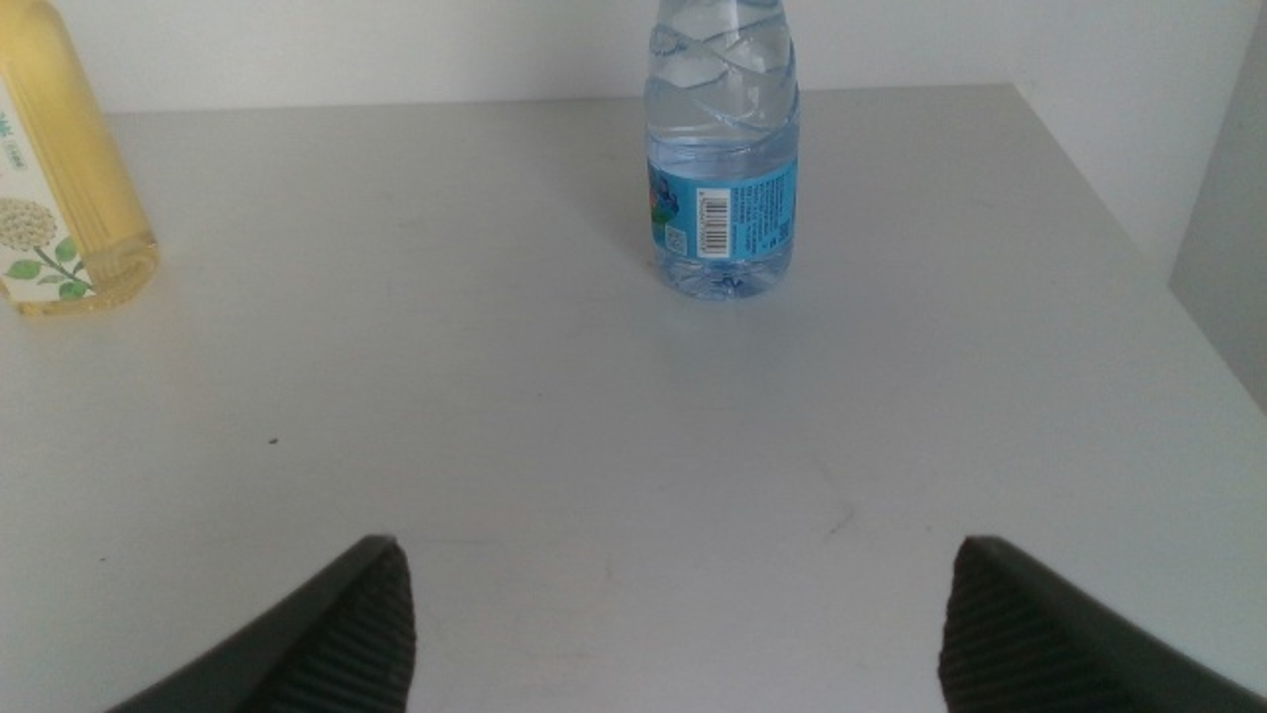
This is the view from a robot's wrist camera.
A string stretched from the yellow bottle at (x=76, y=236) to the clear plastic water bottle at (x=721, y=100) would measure 29.8 centimetres.
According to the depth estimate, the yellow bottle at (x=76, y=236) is 41.1 centimetres from the camera.
